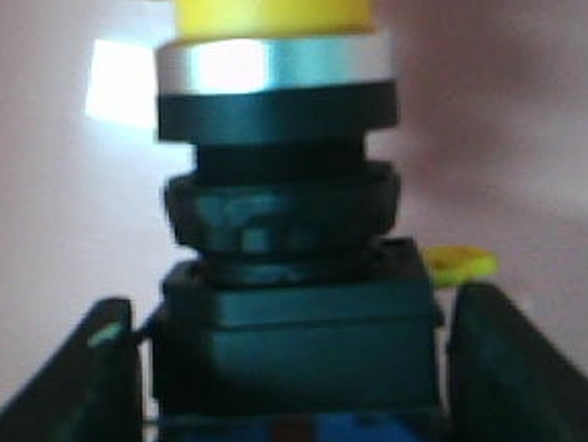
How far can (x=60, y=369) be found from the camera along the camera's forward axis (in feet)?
0.318

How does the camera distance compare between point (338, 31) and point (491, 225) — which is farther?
point (491, 225)

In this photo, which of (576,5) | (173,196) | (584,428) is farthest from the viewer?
(576,5)

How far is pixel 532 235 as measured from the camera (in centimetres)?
17.6

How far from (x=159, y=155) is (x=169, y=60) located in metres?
0.075

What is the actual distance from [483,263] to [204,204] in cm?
4.9

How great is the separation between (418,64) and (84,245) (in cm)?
6.8

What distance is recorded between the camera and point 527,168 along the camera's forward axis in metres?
0.175

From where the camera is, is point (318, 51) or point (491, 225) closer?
point (318, 51)

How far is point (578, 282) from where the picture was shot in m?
0.177

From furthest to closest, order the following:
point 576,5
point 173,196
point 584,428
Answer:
point 576,5 > point 173,196 > point 584,428

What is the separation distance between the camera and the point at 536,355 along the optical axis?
0.321 feet

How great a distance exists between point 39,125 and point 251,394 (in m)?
0.094

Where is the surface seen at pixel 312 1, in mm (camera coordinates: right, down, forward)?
(2, -22, 101)

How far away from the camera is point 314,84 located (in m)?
0.100

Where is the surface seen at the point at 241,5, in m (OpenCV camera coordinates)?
(-0.005, -0.022, 0.100)

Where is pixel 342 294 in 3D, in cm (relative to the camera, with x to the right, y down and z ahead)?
(0.5, 0.7, 10.2)

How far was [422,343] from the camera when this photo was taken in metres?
0.103

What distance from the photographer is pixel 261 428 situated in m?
0.102

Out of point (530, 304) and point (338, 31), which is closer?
point (338, 31)

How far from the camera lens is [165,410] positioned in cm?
10.6

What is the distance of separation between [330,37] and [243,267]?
0.025m

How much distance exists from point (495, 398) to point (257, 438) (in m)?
0.024
